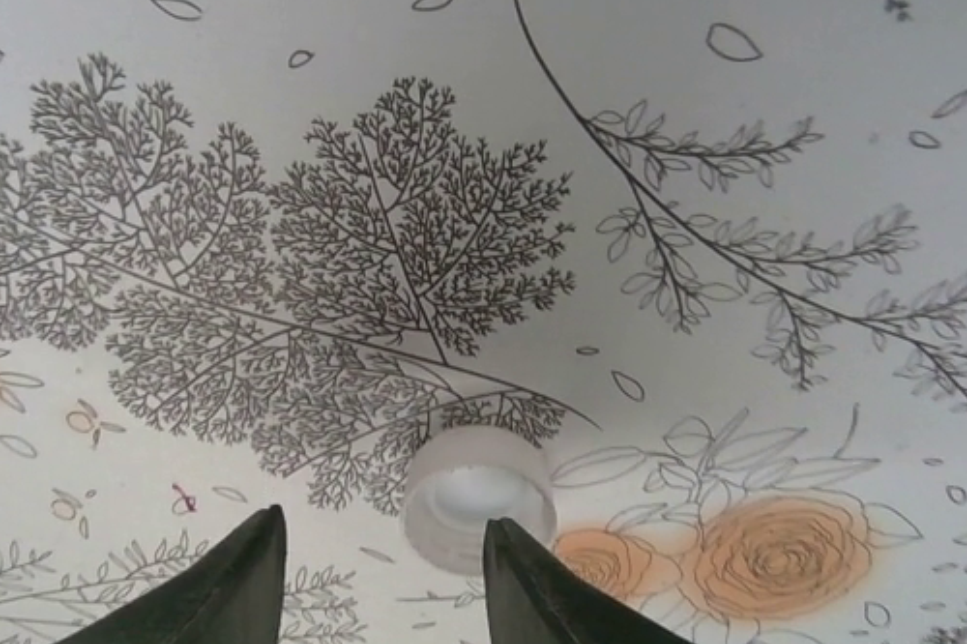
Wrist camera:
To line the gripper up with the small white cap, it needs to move 18 millimetres right.
